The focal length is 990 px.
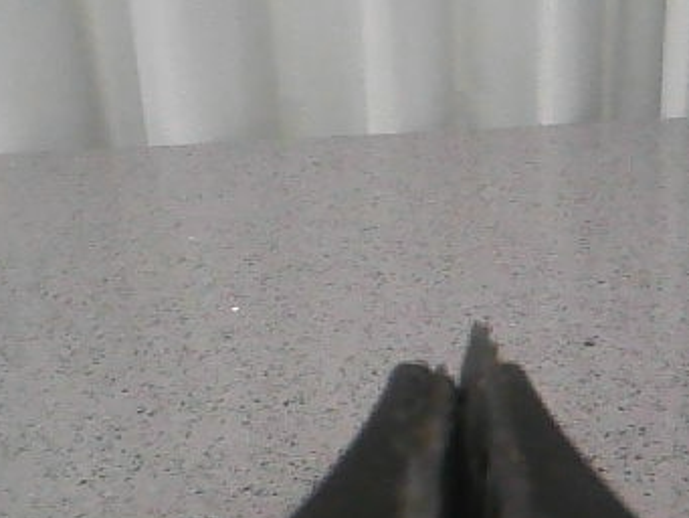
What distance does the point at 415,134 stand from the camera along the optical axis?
0.792 meters

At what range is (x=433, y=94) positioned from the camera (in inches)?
31.47

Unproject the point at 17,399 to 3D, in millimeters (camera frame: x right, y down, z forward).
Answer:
(-149, 64, 486)

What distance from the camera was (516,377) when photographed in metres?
0.114

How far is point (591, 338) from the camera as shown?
1.574ft

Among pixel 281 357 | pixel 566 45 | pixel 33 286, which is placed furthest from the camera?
pixel 566 45

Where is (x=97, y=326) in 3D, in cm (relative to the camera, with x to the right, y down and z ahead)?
(-12.7, 3.5, 54.2)

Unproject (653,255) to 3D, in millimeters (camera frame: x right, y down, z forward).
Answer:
(178, -1, 558)

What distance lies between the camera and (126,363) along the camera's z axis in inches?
19.87

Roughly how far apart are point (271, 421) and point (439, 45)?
0.427 m

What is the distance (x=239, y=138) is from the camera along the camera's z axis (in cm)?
81.3

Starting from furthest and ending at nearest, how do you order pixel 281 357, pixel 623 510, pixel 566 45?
pixel 566 45 → pixel 281 357 → pixel 623 510

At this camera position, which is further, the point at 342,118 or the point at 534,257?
the point at 342,118

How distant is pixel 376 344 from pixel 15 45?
0.441 m

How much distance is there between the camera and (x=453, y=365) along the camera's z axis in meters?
0.472

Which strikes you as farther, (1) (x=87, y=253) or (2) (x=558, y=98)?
(2) (x=558, y=98)

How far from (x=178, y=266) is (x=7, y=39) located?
0.293m

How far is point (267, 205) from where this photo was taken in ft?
2.220

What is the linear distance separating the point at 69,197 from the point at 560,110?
37.6 centimetres

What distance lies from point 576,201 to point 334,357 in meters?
0.230

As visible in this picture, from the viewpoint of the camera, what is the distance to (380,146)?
2.515ft

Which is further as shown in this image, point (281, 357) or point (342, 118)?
point (342, 118)

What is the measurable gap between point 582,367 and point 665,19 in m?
0.407
